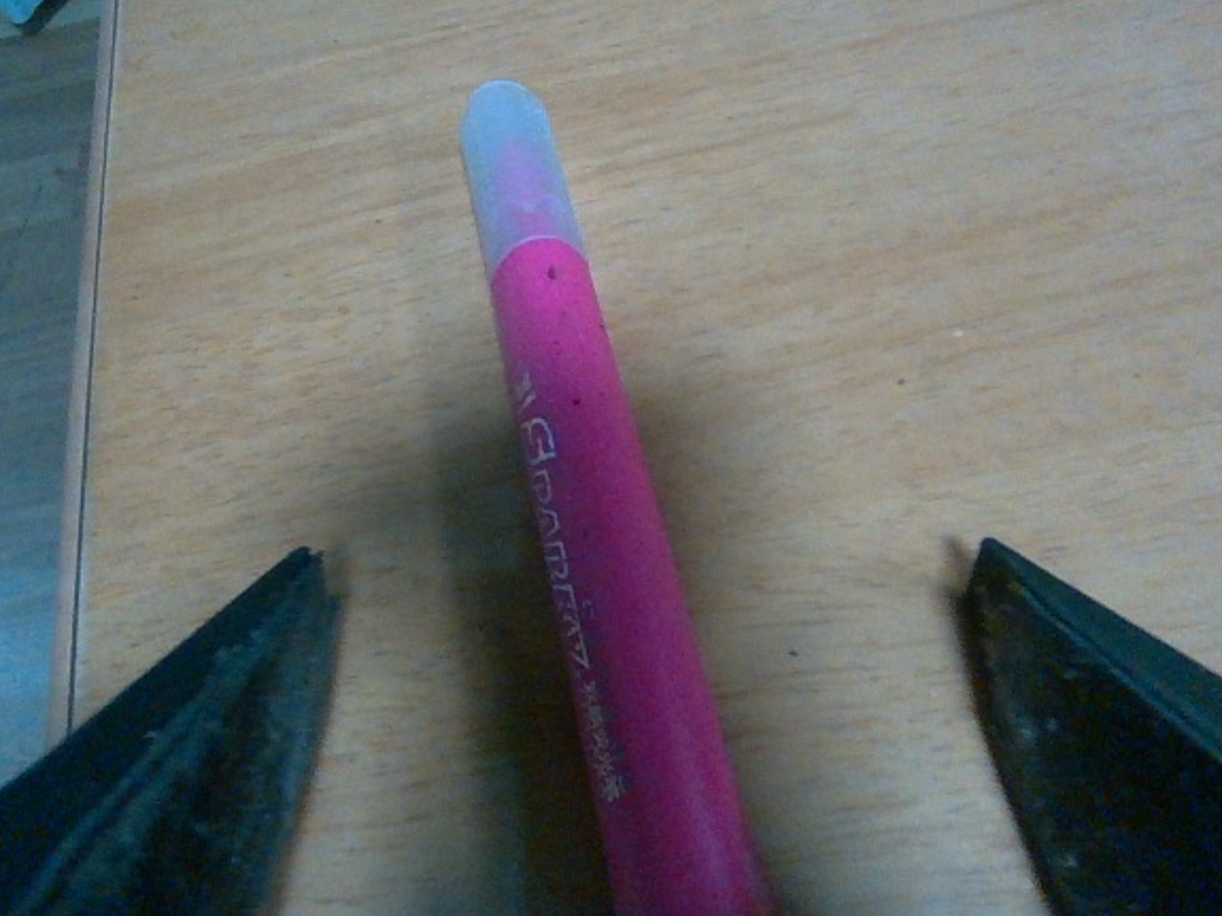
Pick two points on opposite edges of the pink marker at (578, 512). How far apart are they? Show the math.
Actual size ≈ 1.5 cm
Endpoints: (536, 524), (652, 492)
Apparent size = √((652 - 536)² + (524 - 492)²) = 120 px
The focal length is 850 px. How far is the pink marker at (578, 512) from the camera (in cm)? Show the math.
Depth = focal length · actual size / apparent size = 850 · 1.5 / 120 = 10.6 cm
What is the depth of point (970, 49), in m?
0.155
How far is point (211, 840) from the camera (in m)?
0.076
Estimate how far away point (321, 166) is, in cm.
15.6
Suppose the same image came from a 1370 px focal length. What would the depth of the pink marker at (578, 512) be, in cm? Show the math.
Depth = focal length · actual size / apparent size = 1370 · 1.5 / 120 = 17.1 cm
